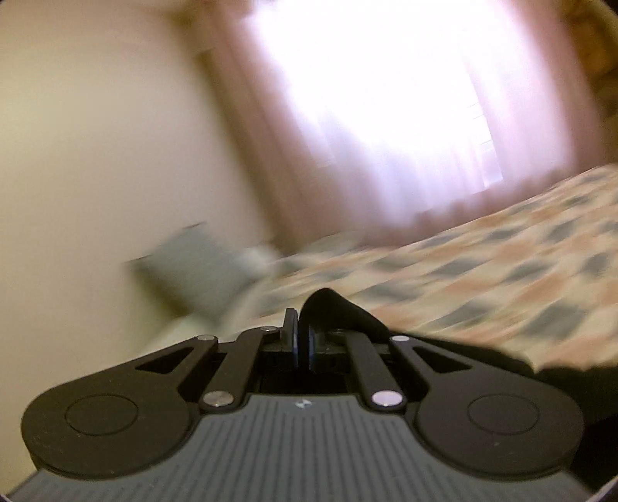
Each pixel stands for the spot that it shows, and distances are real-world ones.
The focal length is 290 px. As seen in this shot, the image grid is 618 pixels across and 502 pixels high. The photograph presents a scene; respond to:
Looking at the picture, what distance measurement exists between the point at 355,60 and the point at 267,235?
128.9 centimetres

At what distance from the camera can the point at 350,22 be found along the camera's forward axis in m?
1.389

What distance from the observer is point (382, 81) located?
1.500 m

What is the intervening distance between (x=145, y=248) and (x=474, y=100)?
1947 mm

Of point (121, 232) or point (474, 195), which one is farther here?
point (474, 195)

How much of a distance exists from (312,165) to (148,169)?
1027mm

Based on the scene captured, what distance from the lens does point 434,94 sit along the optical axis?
1.447 meters

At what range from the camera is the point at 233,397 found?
2.39 inches

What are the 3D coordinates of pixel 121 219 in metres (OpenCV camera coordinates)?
(-0.723, -0.112, 0.980)

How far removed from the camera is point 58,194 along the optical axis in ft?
2.420

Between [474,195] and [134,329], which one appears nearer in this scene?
[134,329]

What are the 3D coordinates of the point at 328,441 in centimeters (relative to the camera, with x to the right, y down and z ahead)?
(0.5, 3.8, 4.7)

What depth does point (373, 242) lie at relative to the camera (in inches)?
75.70

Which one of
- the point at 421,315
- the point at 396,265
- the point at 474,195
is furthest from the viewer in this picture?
the point at 474,195

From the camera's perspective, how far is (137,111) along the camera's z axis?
113.2 cm

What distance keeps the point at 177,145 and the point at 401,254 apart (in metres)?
1.230

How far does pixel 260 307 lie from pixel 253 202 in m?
0.980

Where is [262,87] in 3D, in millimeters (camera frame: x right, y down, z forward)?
(-266, -1041, 1666)

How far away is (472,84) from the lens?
1.347 m

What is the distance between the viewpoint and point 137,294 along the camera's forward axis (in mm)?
965

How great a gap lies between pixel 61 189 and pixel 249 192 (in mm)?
1241

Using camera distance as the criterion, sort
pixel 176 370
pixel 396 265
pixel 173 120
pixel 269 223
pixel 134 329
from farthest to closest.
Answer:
pixel 269 223
pixel 173 120
pixel 396 265
pixel 134 329
pixel 176 370

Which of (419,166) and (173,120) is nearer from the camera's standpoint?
(173,120)
